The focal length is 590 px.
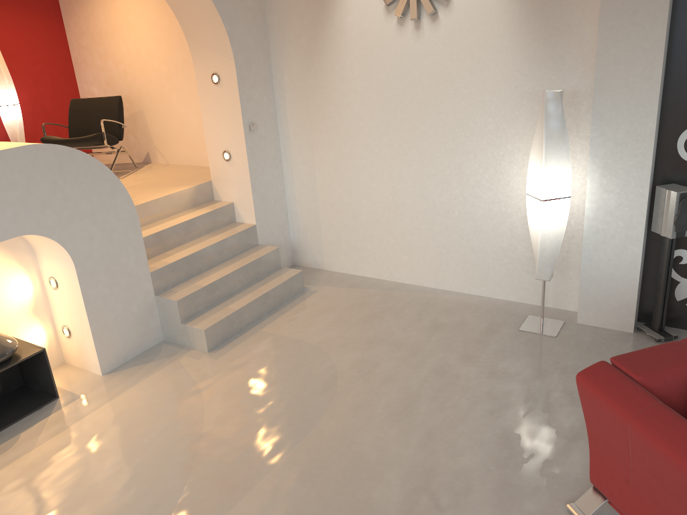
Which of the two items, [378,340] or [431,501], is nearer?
[431,501]

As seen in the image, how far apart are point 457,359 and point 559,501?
4.67 feet

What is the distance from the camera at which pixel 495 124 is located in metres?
4.66

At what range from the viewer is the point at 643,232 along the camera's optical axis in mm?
4159

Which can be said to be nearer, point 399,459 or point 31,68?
point 399,459

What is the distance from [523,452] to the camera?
3.30 m

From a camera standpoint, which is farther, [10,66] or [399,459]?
[10,66]

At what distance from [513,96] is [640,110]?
3.04 ft

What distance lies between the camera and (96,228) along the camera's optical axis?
4.22 m

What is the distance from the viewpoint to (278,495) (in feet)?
10.3

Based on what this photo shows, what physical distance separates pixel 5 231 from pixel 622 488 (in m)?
3.68

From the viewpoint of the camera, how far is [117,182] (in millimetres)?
4323

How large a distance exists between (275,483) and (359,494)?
0.47 m

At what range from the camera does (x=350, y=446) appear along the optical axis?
3.45m

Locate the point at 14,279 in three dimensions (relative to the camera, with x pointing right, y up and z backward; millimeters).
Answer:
(-2336, -155, -4223)

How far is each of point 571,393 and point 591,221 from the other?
1.30 meters

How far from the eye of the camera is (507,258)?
4982mm

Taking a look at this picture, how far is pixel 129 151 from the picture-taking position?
23.2ft

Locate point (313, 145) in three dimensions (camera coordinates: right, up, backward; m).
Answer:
(-0.28, 1.07, -5.64)

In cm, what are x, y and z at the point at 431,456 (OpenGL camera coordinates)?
(49, -111, -333)

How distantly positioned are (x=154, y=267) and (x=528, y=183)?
295cm

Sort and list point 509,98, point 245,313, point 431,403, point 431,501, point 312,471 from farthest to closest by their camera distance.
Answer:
point 245,313
point 509,98
point 431,403
point 312,471
point 431,501

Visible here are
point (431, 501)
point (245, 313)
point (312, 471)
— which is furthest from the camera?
point (245, 313)
